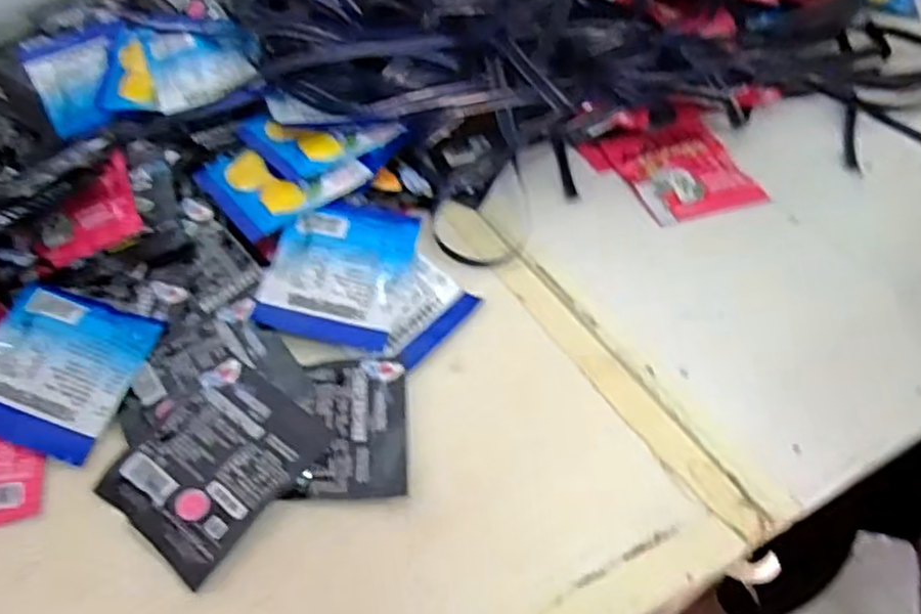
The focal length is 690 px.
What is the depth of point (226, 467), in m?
0.374
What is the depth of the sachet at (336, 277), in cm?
45.4
